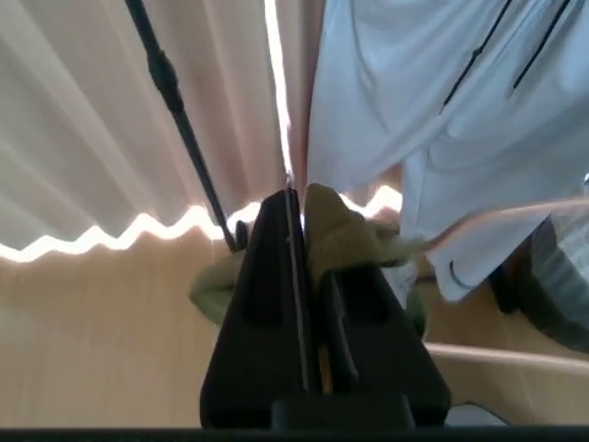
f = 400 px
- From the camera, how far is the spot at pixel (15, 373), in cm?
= 116.0
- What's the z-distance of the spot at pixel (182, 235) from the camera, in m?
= 1.353
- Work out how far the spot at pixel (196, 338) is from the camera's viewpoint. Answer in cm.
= 120.1
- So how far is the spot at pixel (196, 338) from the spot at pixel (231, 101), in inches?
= 27.3
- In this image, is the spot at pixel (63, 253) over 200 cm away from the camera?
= no
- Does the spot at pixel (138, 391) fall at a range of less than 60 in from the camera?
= yes
